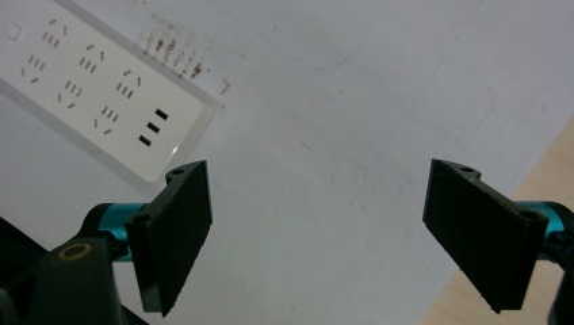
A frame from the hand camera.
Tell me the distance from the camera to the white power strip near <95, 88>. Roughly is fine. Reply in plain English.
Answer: Close to 26 centimeters.
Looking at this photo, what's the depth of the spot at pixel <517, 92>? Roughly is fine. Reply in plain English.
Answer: The spot at pixel <517, 92> sits about 26 centimeters away.
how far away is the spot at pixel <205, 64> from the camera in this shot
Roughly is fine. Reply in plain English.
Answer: That's 28 centimeters.
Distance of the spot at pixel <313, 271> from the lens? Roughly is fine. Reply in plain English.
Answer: About 28 centimeters from the camera.
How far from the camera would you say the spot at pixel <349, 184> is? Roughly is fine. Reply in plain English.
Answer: The depth is 28 centimeters.
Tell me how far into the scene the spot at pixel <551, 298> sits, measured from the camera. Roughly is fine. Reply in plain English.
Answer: 27 centimeters, roughly.
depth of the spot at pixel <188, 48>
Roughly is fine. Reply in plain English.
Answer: Estimated at 28 centimeters.
